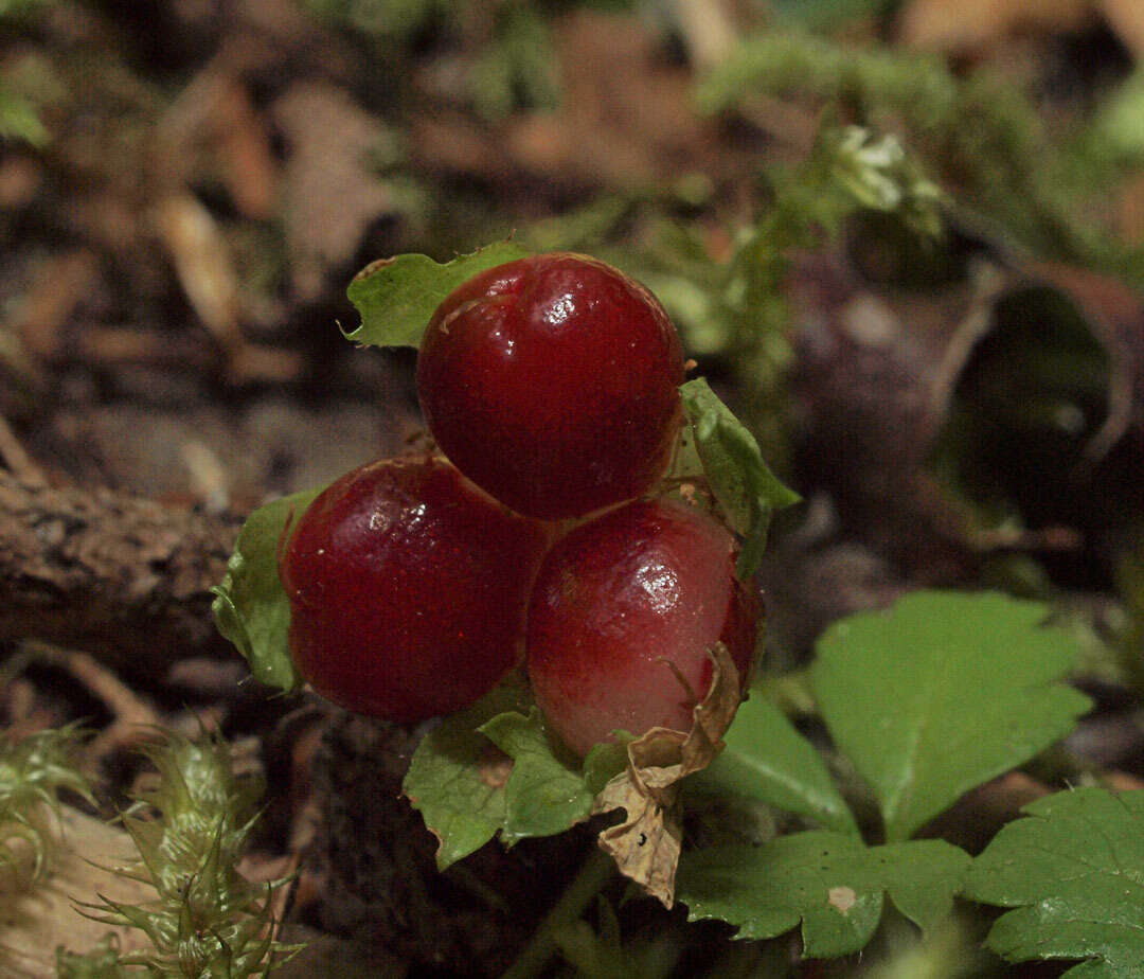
The z-distance from the camera to the curled dry leaf at x=661, y=785 is 4.9 cm.
A straight line from the dark red fruit at x=553, y=385 to the curled dry leaf at x=661, y=785 would be 1.3 cm long.
The camera's distance to the surface at x=679, y=735 comes out to 5.0 cm.
Relative to the camera, the berry cluster sits at a depth of 5.6 cm.
From where the picture was taken, the dark red fruit at x=553, y=385 is about 5.1 cm away.
The small green leaflet at x=821, y=888 sits 5.5 cm from the camera.
The camera's distance to the surface at x=274, y=582 comes out to 5.6 cm.
